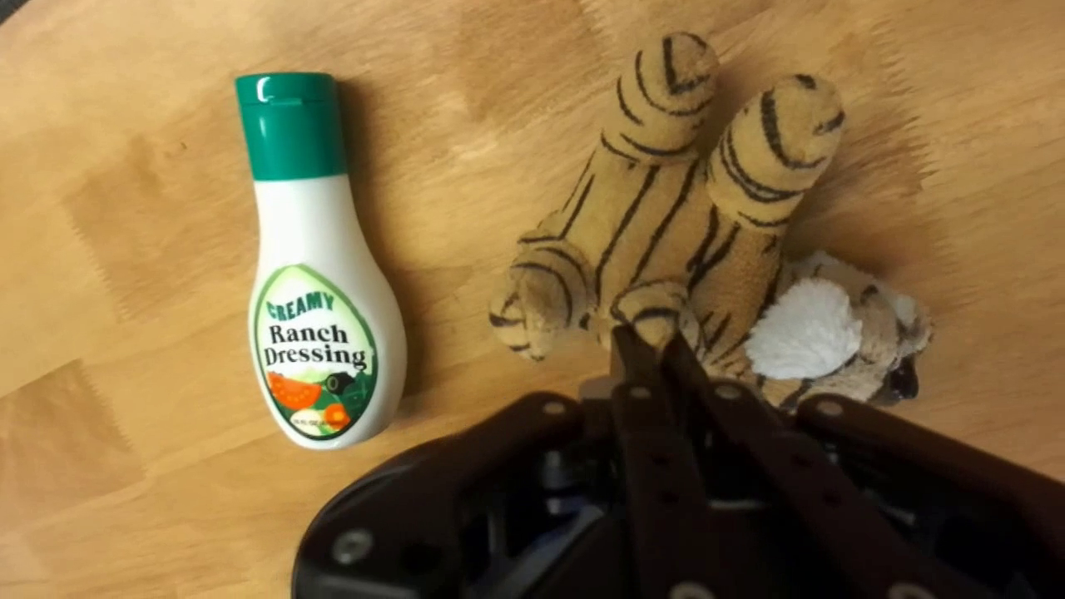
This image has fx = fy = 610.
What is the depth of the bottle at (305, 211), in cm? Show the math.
Real size ≈ 14.4 cm
Edge pixels: (282, 72), (346, 445)
Apparent size = sqrt((346 - 282)^2 + (445 - 72)^2) = 378 px
Depth = focal length * real size / apparent size = 610 * 14.4 / 378 = 23.2 cm
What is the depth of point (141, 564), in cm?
37.1
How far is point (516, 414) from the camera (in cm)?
11.9
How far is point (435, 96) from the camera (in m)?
0.240
